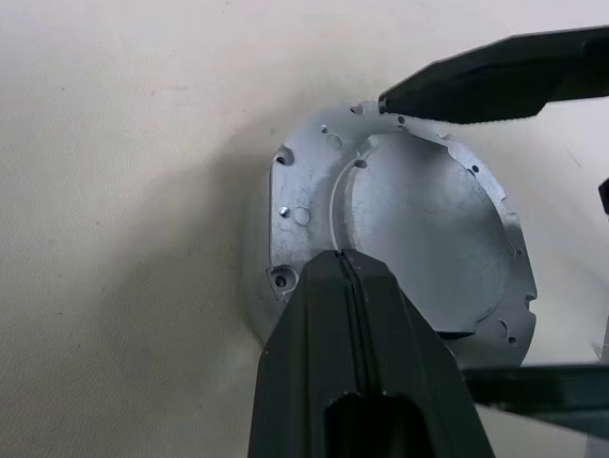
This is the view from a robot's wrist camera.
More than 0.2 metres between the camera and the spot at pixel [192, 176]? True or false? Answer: False
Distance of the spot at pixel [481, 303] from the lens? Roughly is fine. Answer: 0.12 metres
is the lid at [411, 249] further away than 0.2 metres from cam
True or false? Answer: False
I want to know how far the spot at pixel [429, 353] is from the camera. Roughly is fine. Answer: 0.06 metres
